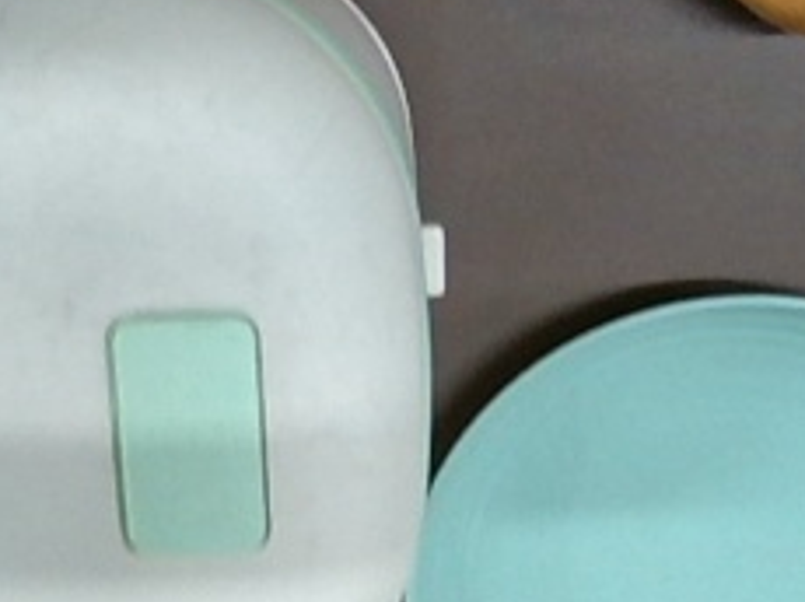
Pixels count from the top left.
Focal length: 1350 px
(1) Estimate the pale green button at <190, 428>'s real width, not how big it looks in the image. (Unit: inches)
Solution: Just about 1.0in.
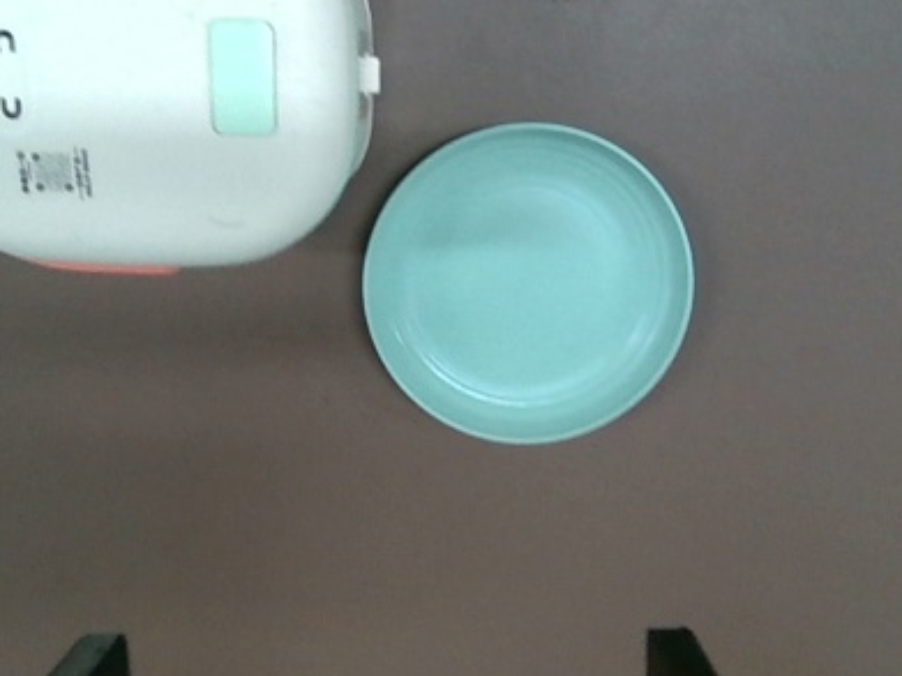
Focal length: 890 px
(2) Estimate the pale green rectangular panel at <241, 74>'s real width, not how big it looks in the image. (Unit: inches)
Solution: Just about 1.0in.
